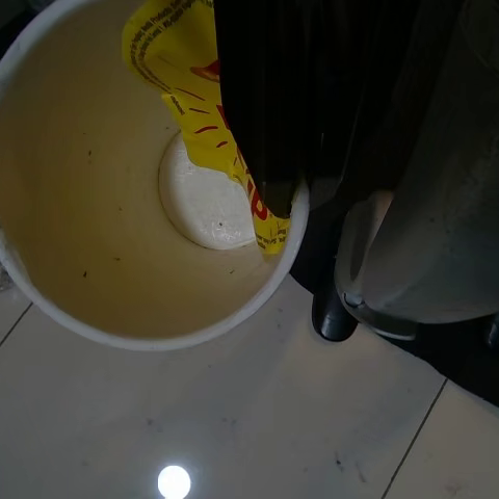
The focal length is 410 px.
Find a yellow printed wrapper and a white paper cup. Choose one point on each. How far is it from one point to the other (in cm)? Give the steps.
Yellow printed wrapper: pixel (168, 38), depth ≈ 7.8 cm
White paper cup: pixel (51, 233), depth ≈ 11.6 cm
Difference in the image plane ≈ 5.4 cm
Depth difference = 11.6 - 7.8 = 3.8 cm
Straight-line distance = √(difference in the image plane² + depth difference²) = √(5.4² + 3.8²) = 6.6 cm
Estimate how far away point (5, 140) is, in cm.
9.6
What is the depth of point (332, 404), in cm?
59.2
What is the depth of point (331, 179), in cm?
7.9
